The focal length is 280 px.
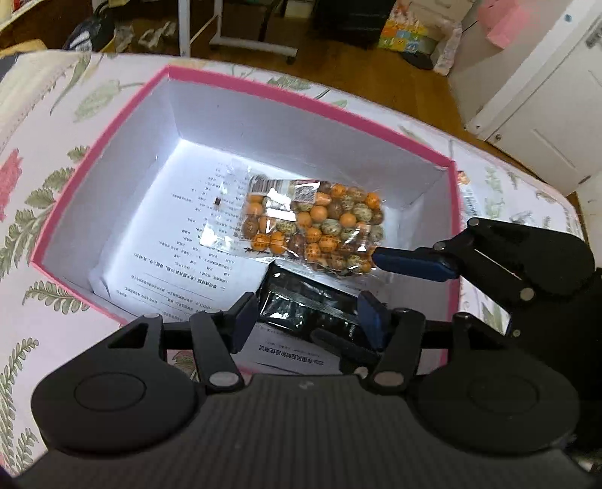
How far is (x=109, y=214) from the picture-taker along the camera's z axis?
20.6cm

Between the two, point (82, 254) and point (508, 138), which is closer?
point (82, 254)

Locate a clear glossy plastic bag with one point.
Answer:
(316,226)

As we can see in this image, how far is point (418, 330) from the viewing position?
8.4 centimetres

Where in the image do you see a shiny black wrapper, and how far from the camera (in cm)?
(312, 305), 24.2 cm

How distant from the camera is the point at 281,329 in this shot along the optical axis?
0.233 metres

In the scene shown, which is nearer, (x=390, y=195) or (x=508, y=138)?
(x=390, y=195)

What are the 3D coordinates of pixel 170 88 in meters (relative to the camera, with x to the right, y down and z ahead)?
(-0.130, -0.140, 0.226)

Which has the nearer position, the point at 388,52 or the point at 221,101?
the point at 221,101

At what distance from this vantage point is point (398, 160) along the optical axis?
253 millimetres

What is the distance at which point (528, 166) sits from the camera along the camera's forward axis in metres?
1.207

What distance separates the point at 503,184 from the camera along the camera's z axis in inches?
15.60

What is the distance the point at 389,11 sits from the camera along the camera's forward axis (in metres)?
1.016

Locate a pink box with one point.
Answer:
(303, 102)

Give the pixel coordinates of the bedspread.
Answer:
(34, 196)

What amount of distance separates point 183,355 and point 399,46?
172.7cm

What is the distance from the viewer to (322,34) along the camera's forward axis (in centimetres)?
119.1

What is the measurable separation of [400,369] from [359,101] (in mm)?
417

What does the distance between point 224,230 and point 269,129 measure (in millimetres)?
108

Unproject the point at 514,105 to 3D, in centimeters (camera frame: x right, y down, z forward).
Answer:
(98.0, -58.7, 94.0)

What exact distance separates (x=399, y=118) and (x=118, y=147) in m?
0.390
